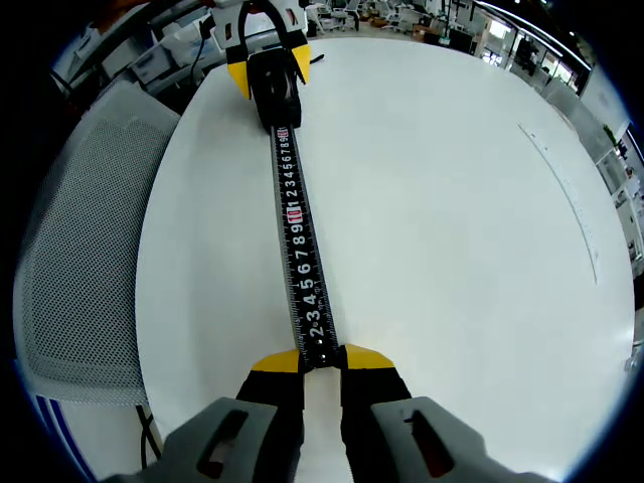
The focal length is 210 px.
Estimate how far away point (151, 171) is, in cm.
21.9
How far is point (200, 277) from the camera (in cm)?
15.1
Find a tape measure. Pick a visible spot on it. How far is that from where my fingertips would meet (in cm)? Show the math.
Where the fingertips would meet: pixel (331, 346), depth ≈ 12.5 cm
Tape measure: pixel (314, 331), depth ≈ 11.6 cm
Forward = object depth - fingertip depth = 11.6 - 12.5 = -0.9 cm
Right of the fingertips ≈ -1.0 cm
Down from the fingertips ≈ -1.4 cm
Distance = √(forward² + right² + down²) = √((-0.9)² + (-1.0)² + (-1.4)²) = 1.9 cm
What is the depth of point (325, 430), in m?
0.106
